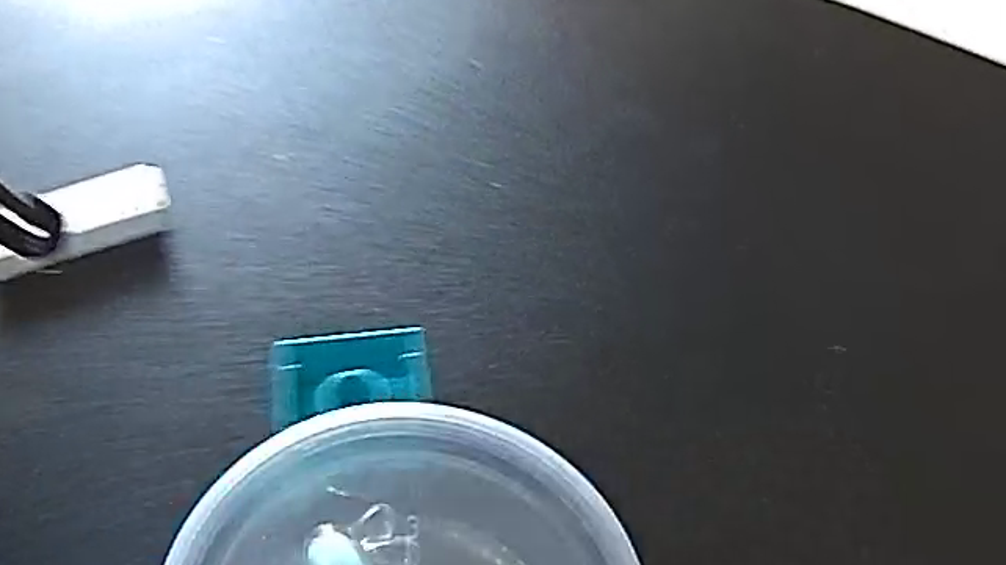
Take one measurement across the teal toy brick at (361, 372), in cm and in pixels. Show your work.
True size ~ 3.6 cm
Opposite edges: (270, 385), (429, 363)
Size in the image = sqrt((429 - 270)**2 + (385 - 363)**2) = 161 px
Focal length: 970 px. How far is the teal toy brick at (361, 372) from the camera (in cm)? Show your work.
Distance = focal length * true size / size in the image = 970 * 3.6 / 161 = 21.7 cm
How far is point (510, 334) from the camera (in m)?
0.25
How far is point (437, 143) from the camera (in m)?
0.29
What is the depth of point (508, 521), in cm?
11.7
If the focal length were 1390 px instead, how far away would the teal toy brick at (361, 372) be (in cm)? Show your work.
Distance = focal length * true size / size in the image = 1390 * 3.6 / 161 = 31.1 cm
